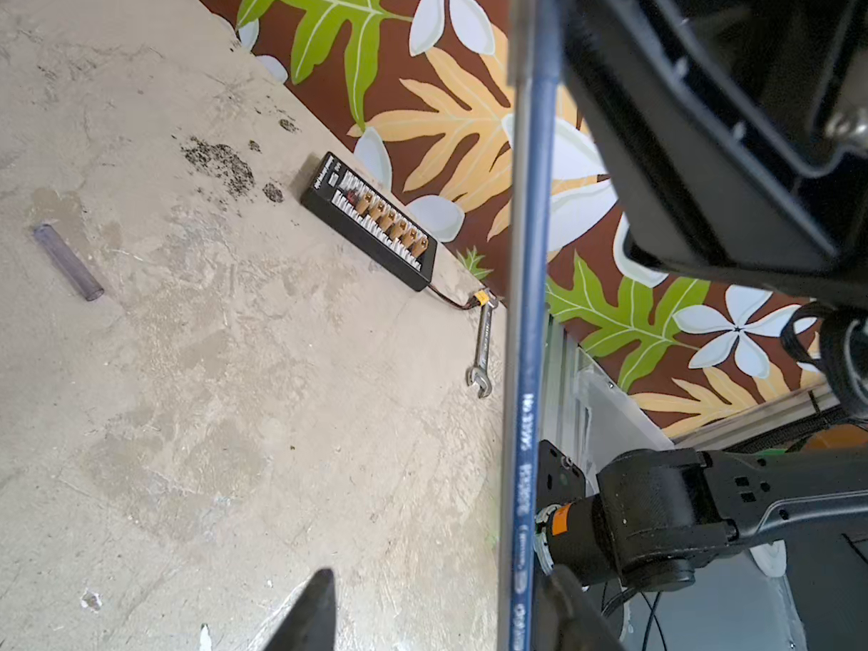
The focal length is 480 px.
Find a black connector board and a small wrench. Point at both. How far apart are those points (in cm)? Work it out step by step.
Black connector board: pixel (342, 198), depth ~ 44.7 cm
Small wrench: pixel (476, 376), depth ~ 48.7 cm
Offset in the image plane ~ 20.4 cm
Depth offset = 48.7 - 44.7 = 4.0 cm
Distance = sqrt(offset in the image plane**2 + depth offset**2) = sqrt(20.4**2 + 4.0**2) = 20.8 cm
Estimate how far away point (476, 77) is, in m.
0.513
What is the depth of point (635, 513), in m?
0.349
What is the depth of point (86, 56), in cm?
35.6
